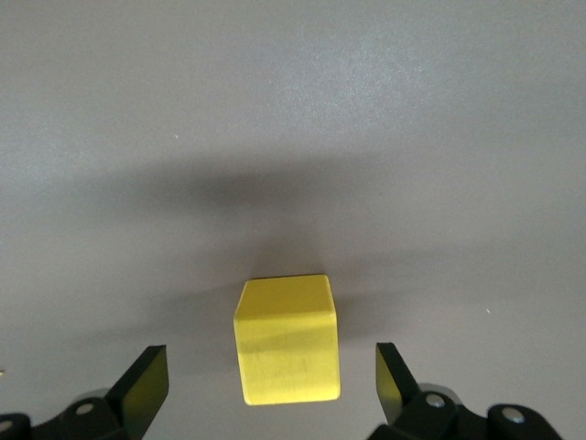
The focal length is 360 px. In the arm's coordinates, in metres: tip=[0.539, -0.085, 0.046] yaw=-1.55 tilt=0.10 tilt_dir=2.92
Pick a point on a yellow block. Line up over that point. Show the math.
Yellow block: at (286, 327)
Spot straight below the gripper: (273, 341)
Offset right in the picture: about 0.006 m
Offset up in the picture: about 0.007 m
Picture right, in the arm's axes = (cos(yaw), sin(yaw)) = (cos(-1.55), sin(-1.55)) = (0.021, -1.000)
Picture up, in the arm's axes = (-sin(yaw), cos(yaw)) = (1.000, 0.021)
Move = offset right * picture right + offset up * picture up = 0.006 * (0.021, -1.000) + 0.007 * (1.000, 0.021) = (0.007, -0.006) m
Target = tip + move = (0.539, -0.085) + (0.007, -0.006) = (0.546, -0.091) m
Distance to move = sqrt(0.007^2 + (-0.006)^2) = 0.009 m
Lined up before the move (within 0.02 m)? 0.009 < 0.02, so yes
